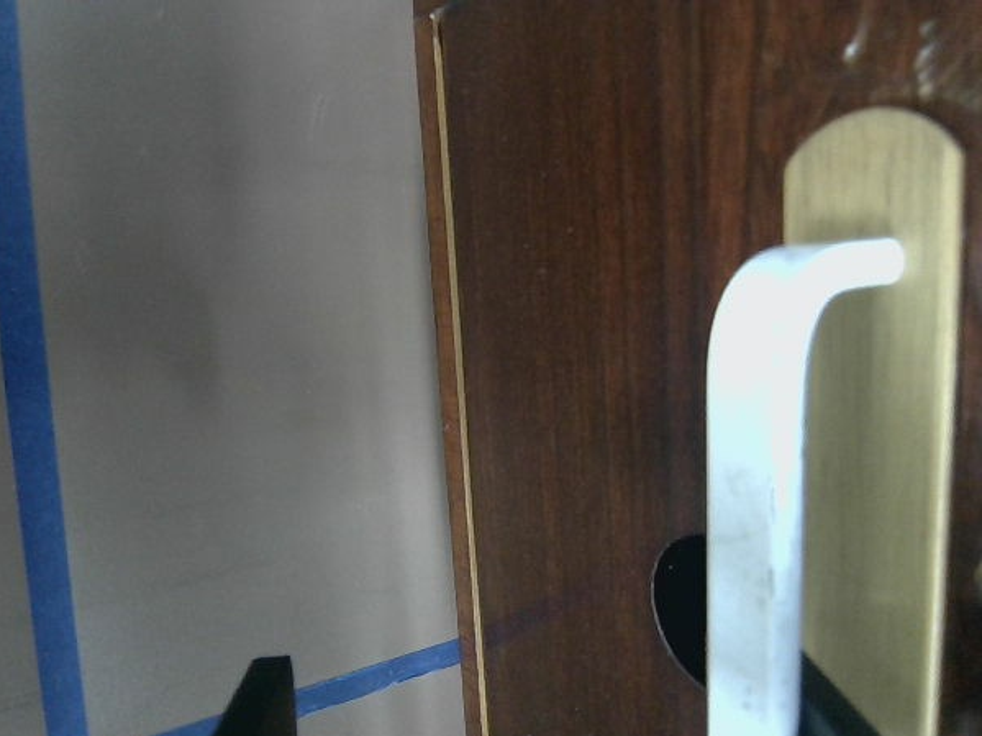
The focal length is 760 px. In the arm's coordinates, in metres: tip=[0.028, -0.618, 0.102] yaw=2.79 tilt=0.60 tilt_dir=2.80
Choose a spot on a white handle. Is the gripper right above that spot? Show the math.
White handle: at (751, 494)
Going straight down, the gripper lands at: (321, 548)
Gap right in the image ≈ 0.005 m
Gap up in the image ≈ 0.047 m
Image right, in the arm's axes = (cos(yaw), sin(yaw)) = (cos(2.79), sin(2.79)) = (-0.939, 0.344)
Image up, in the arm's axes = (-sin(yaw), cos(yaw)) = (-0.344, -0.939)
Move = gap right × image right + gap up × image up = 0.005 × (-0.939, 0.344) + 0.047 × (-0.344, -0.939) = (-0.021, -0.042) m
Target = tip + move = (0.028, -0.618) + (-0.021, -0.042) = (0.007, -0.660) m
Length of the move = √((-0.021)² + (-0.042)²) = 0.047 m
Lined up (within 0.02 m)? 0.047 ≥ 0.02, so no
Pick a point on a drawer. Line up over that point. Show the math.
Drawer: at (587, 330)
Going straight down, the gripper lands at: (321, 548)
Gap right in the image ≈ 0.043 m
Gap up in the image ≈ 0.070 m
Image right, in the arm's axes = (cos(yaw), sin(yaw)) = (cos(2.79), sin(2.79)) = (-0.939, 0.344)
Image up, in the arm's axes = (-sin(yaw), cos(yaw)) = (-0.344, -0.939)
Move = gap right × image right + gap up × image up = 0.043 × (-0.939, 0.344) + 0.070 × (-0.344, -0.939) = (-0.064, -0.051) m
Target = tip + move = (0.028, -0.618) + (-0.064, -0.051) = (-0.036, -0.669) m
Length of the move = √((-0.064)² + (-0.051)²) = 0.082 m
Lined up already (within 0.02 m)? 0.082 ≥ 0.02, so no
